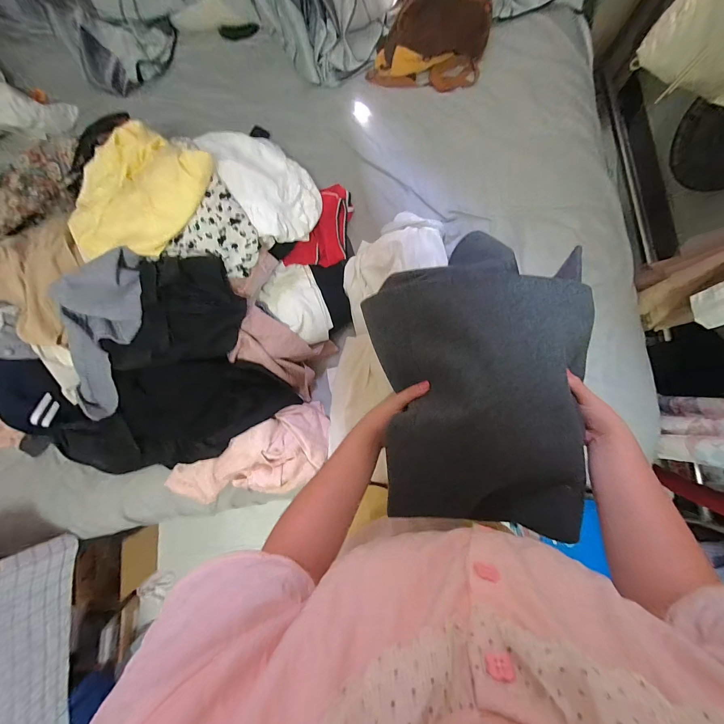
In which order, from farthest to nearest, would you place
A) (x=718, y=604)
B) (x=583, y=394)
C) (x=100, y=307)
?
1. (x=100, y=307)
2. (x=583, y=394)
3. (x=718, y=604)

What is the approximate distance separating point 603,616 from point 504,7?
1321 millimetres

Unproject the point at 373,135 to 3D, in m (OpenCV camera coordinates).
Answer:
(0.031, -0.638, 0.894)

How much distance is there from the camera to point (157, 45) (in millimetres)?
920

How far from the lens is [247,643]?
190 mm

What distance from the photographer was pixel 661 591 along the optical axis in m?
0.32

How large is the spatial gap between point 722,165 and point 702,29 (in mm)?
494

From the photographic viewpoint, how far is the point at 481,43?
0.87 meters

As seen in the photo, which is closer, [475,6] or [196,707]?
[196,707]

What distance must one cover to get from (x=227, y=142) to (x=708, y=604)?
0.99m

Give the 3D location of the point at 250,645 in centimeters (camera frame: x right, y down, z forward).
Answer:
(-6.7, 17.1, 19.1)

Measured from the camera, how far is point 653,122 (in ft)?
3.60

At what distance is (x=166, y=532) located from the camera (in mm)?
1352

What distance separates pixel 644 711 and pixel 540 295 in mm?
382

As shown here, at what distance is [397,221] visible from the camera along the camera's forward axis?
82.6 cm

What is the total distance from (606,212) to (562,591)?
0.97m

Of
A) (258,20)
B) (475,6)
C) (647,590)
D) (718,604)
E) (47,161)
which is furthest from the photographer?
(258,20)

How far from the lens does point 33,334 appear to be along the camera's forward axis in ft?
2.00

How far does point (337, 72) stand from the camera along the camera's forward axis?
0.90 metres

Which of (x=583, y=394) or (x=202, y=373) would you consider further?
(x=202, y=373)

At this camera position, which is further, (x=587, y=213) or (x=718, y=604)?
(x=587, y=213)

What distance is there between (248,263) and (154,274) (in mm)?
178

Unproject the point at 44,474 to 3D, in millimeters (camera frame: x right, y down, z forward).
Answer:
(-801, 284, 801)
